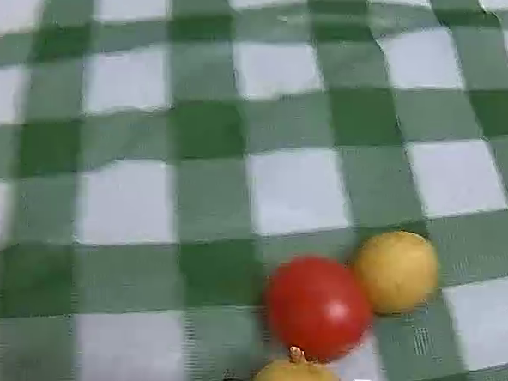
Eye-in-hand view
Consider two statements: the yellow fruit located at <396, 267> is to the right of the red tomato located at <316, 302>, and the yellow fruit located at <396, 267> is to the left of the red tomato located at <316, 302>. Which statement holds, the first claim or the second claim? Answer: The first claim
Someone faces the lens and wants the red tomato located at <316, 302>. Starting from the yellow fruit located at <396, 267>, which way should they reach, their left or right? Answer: Right
